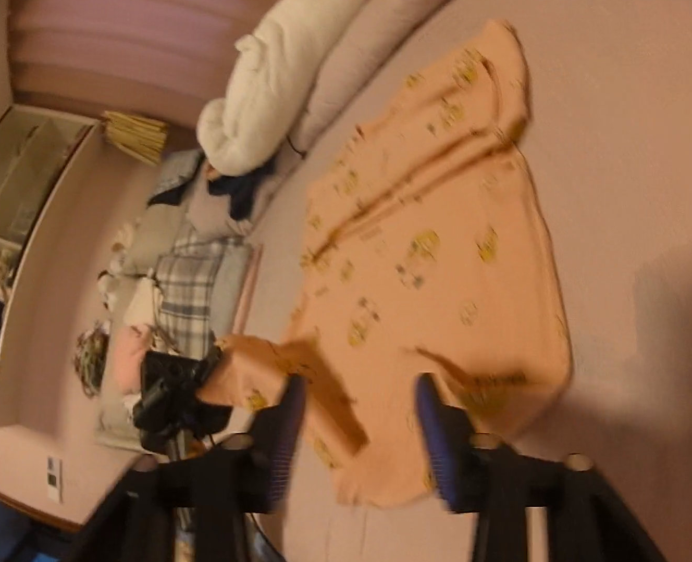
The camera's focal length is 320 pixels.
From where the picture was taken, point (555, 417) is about 11 cm away.
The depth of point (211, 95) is 128 cm.
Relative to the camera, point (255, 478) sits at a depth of 7 cm.
